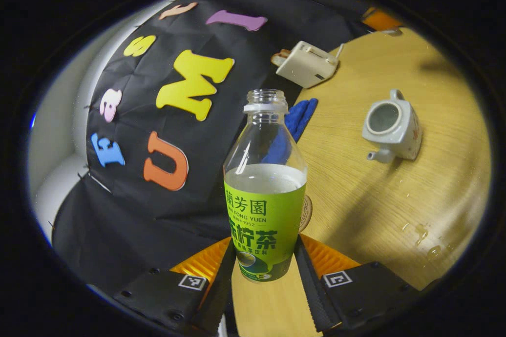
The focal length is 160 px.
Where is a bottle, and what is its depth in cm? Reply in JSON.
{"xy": [265, 168], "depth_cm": 8.7}
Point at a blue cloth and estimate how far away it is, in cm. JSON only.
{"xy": [298, 117], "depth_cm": 42.5}
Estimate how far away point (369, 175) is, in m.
0.16
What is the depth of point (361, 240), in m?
0.13
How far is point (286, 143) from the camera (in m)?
0.09
